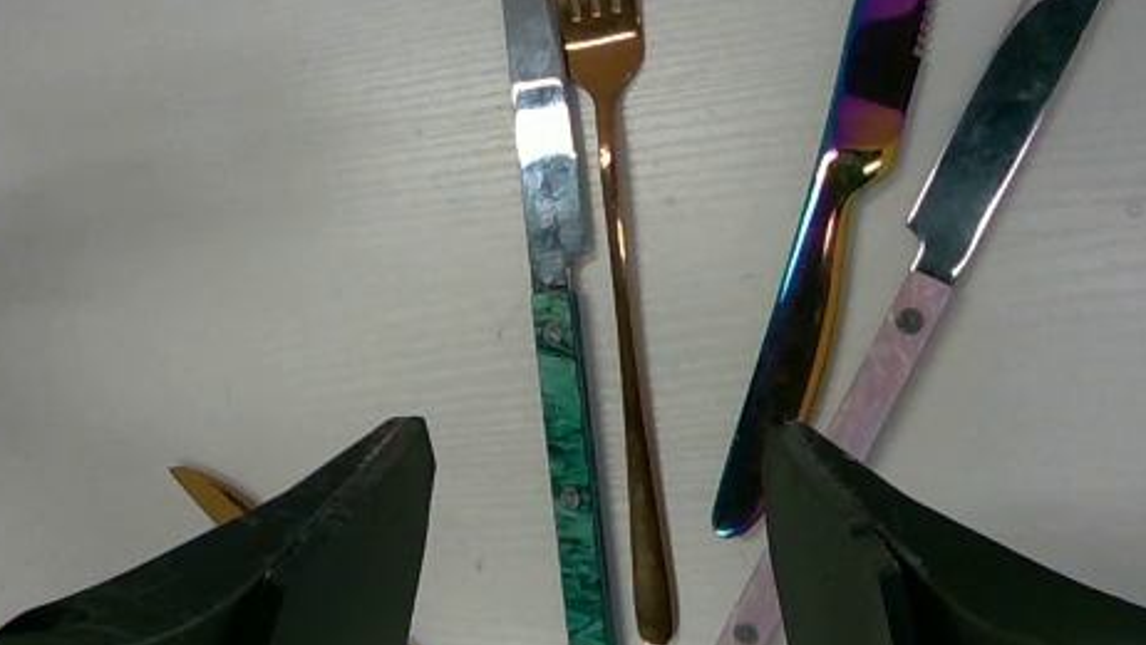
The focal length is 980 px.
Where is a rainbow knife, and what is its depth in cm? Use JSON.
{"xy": [889, 21], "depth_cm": 24.4}
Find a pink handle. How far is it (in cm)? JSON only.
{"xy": [906, 331], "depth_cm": 24.1}
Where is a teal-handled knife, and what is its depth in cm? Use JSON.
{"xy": [537, 65], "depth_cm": 28.0}
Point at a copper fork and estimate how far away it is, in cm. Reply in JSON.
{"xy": [596, 3], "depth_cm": 27.2}
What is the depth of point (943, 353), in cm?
24.3
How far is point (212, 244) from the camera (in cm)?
32.4
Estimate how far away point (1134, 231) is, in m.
0.228
